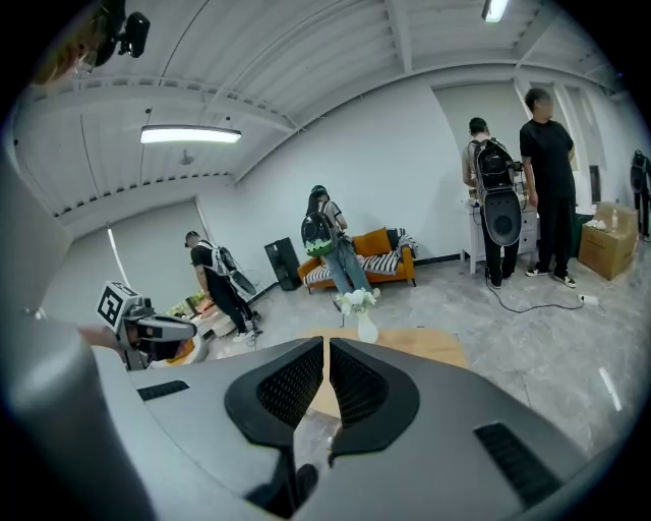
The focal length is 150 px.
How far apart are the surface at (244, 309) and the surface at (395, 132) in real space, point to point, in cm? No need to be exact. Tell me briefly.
The distance of the surface at (244, 309) from the surface at (395, 132) is about 320cm.
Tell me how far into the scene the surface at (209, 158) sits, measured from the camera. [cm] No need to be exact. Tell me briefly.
The estimated depth of the surface at (209, 158) from the camera is 187cm.
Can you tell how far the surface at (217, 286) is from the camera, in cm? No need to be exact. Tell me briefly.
From the lens, the surface at (217, 286) is about 163cm away.
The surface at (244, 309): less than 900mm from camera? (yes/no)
no
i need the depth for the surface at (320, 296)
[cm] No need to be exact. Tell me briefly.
In camera coordinates, the surface at (320, 296) has a depth of 237cm.
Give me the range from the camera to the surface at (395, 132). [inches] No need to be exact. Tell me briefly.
From the viewpoint of this photo, the surface at (395, 132) is 63in away.
